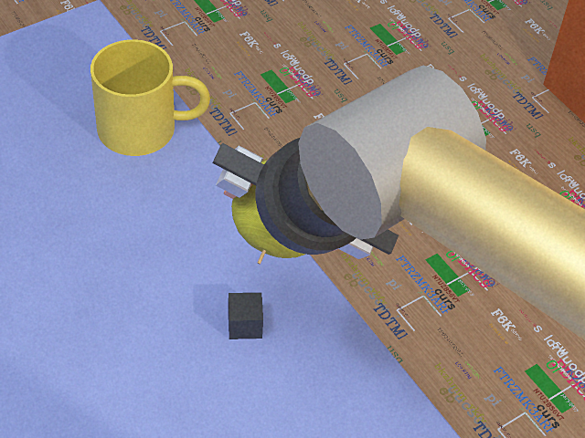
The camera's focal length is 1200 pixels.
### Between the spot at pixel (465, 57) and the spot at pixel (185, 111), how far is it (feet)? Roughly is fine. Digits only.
4

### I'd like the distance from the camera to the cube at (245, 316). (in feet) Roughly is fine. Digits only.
3

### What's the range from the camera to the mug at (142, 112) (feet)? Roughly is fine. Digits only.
4

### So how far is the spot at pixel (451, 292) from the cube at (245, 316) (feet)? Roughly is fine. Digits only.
3

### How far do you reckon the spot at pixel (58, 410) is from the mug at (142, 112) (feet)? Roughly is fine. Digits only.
1

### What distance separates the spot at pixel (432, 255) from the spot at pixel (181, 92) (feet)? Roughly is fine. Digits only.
2

